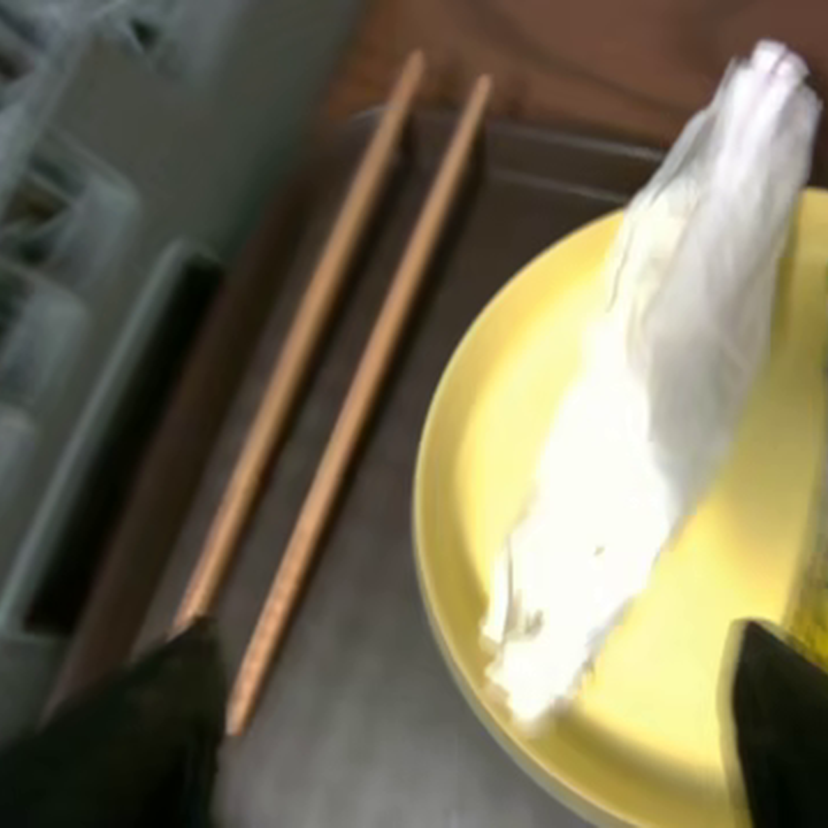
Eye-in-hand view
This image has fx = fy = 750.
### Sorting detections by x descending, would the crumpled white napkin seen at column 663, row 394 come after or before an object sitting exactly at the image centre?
before

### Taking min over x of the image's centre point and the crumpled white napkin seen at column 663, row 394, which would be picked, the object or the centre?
the centre

